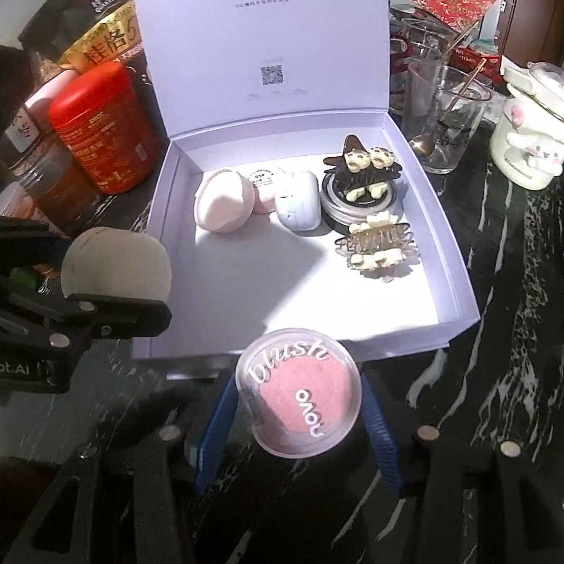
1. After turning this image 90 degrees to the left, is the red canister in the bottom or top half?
bottom
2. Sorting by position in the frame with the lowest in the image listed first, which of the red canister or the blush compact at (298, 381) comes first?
the blush compact
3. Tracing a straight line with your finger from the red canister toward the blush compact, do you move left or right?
right
